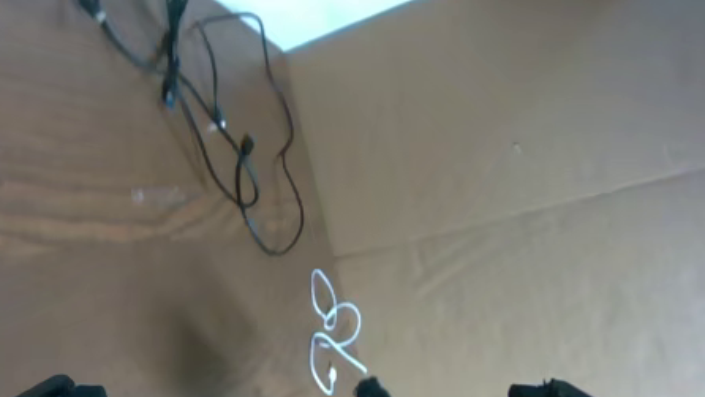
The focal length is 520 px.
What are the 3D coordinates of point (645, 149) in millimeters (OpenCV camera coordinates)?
(457, -76, 842)

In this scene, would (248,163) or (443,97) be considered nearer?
(248,163)

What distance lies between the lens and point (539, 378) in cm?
87.8

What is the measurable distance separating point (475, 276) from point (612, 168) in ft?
0.907

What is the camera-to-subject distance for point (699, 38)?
824 mm

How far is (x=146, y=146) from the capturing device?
1.638 feet

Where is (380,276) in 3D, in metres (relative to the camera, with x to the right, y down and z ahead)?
(0.049, 0.142, 0.942)

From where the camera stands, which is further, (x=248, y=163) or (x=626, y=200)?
(x=626, y=200)

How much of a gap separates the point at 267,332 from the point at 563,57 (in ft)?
2.101

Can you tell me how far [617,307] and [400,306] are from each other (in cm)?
35.0

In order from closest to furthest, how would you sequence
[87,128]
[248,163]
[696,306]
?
1. [87,128]
2. [248,163]
3. [696,306]

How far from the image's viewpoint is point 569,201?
0.868 metres

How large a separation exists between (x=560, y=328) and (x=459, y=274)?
184 millimetres

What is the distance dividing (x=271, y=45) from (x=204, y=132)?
379mm

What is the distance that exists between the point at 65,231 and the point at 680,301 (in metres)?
0.871

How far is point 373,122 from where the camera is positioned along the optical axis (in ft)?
3.119

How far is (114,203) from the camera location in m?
0.433

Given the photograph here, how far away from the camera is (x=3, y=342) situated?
0.299 meters

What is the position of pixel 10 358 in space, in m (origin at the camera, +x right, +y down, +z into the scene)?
(-0.215, 0.100, 0.300)

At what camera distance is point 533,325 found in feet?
2.888

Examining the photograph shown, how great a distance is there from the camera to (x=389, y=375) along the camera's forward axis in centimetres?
93.9

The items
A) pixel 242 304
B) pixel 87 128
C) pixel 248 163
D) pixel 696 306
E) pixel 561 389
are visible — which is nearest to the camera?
pixel 561 389

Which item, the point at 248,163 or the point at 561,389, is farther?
the point at 248,163
